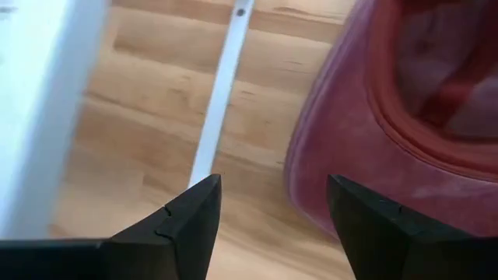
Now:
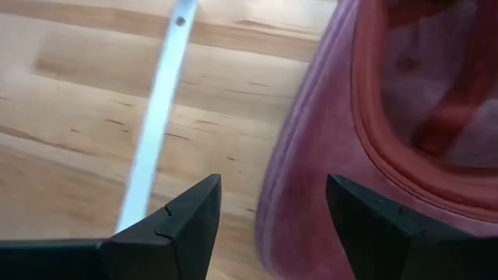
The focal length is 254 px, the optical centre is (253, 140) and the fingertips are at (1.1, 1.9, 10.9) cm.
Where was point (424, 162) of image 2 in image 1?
[426, 130]
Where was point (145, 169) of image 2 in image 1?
[211, 131]
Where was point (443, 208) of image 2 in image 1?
[437, 167]
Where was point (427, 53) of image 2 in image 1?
[442, 37]
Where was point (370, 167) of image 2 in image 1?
[379, 132]
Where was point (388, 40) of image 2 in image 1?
[406, 25]
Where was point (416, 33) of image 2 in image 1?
[434, 18]
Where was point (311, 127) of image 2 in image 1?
[329, 100]
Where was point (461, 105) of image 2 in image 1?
[463, 83]
